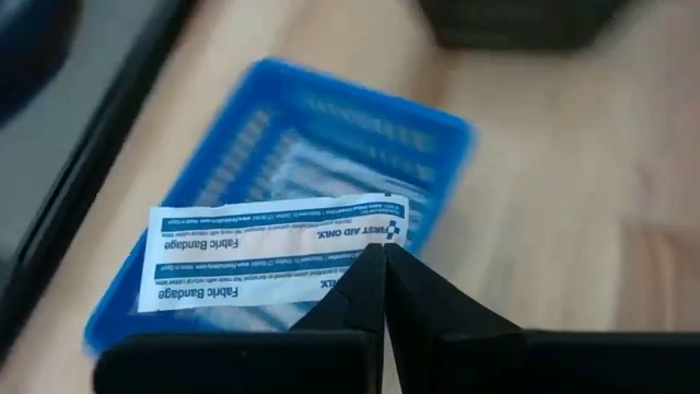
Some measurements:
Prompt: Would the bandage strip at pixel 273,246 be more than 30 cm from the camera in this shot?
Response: no

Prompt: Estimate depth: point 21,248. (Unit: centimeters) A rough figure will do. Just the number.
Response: 26

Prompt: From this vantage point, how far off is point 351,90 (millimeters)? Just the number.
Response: 148

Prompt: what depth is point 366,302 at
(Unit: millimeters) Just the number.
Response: 68

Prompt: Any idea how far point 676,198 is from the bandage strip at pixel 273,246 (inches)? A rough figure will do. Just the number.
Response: 7

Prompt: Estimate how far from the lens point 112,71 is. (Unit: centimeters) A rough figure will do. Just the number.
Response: 31

